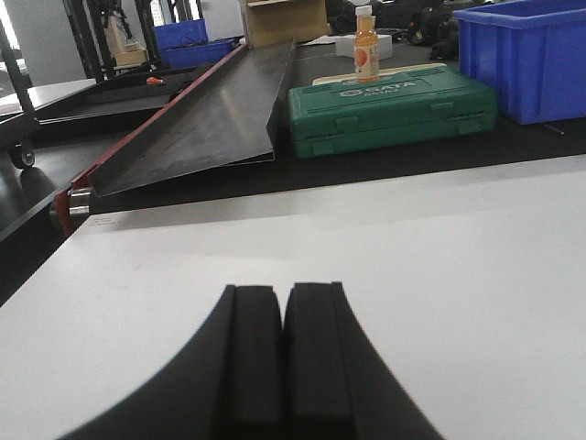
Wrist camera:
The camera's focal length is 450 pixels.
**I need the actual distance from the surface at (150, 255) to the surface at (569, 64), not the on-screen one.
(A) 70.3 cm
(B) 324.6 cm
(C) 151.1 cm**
(A)

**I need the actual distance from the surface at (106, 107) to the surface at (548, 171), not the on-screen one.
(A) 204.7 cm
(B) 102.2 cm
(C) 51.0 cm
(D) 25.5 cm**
(A)

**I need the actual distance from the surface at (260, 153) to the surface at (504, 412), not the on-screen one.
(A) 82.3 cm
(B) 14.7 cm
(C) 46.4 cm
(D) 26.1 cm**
(C)

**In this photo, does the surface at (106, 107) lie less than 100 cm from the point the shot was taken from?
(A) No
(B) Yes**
(A)

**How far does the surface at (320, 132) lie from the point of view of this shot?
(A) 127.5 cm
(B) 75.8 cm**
(B)

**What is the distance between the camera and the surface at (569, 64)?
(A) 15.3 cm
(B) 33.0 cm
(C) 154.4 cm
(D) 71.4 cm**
(D)

